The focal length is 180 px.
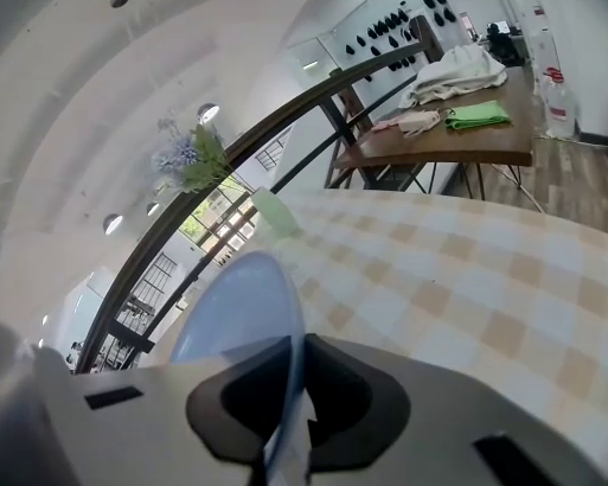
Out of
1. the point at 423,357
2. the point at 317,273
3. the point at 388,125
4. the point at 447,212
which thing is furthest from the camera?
the point at 388,125

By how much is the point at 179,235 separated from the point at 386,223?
8.66 metres

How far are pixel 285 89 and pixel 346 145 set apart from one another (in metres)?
3.45

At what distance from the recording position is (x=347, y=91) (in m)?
2.17

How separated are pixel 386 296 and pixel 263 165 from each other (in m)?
8.46

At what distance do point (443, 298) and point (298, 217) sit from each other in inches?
14.67

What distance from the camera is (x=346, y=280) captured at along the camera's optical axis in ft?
0.74

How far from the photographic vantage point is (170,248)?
6.77 meters

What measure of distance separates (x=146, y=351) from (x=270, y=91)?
15.225 ft

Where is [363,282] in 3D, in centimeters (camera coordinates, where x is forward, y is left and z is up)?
(20.7, -7.2, -4.8)

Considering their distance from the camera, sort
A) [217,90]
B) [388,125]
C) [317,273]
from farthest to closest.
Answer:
[217,90] > [388,125] > [317,273]

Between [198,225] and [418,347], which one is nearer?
[418,347]

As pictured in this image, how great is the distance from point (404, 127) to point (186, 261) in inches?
346.92

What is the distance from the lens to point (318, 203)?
0.45 m

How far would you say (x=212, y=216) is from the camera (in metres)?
7.53

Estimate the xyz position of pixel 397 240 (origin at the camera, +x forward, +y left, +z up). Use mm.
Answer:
(217, -121, 4)

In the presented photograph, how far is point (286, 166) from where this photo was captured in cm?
218.1

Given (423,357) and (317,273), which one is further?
(317,273)

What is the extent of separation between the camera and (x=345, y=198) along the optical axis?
376 millimetres

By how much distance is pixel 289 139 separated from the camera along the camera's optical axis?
2122mm

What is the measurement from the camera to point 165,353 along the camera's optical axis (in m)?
0.42

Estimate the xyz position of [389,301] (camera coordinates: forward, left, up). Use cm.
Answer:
(17.0, -8.9, -6.0)

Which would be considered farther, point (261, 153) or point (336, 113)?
point (261, 153)
